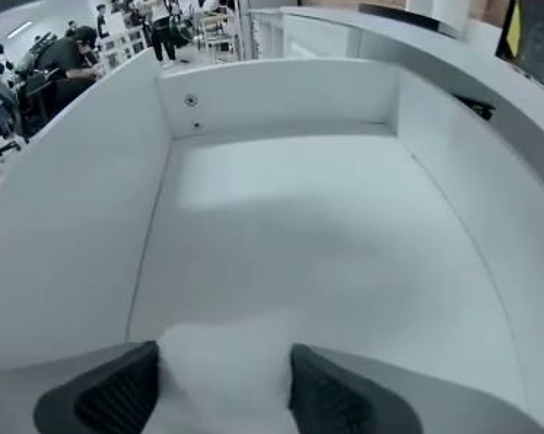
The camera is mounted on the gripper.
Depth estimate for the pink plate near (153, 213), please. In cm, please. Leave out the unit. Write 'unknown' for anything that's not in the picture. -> unknown
